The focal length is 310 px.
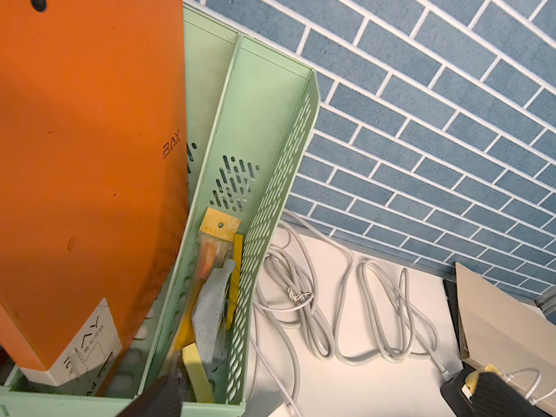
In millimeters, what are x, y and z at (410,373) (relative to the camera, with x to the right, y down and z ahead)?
(202, 233, 446)

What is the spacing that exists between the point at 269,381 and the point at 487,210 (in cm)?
48.2

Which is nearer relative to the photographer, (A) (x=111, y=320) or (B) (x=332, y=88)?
(A) (x=111, y=320)

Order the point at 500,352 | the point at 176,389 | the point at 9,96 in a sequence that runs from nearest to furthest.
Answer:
the point at 176,389, the point at 9,96, the point at 500,352

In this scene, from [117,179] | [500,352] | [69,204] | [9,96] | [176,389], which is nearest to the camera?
[176,389]

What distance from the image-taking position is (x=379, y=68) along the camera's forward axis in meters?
0.406

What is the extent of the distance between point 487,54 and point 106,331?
531mm

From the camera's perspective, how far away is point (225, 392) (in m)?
0.341

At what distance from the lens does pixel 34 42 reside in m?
0.176

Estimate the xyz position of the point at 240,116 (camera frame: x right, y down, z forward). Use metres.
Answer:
(-0.041, -0.102, 0.375)

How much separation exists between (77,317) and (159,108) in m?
0.174

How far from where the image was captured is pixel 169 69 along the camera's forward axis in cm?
31.1

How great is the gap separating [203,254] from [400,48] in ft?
1.218

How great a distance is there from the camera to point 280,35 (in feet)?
1.303

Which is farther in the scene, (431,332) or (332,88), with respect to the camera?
(431,332)

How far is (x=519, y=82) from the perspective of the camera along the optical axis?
1.289ft

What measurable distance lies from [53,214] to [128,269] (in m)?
0.114

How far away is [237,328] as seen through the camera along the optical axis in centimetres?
36.7

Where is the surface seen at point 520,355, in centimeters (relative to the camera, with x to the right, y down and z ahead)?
(46.0, 26.2, 52.3)

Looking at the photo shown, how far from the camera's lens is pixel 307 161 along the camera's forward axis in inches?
20.13

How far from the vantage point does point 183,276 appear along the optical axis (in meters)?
0.427

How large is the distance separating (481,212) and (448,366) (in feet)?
0.891
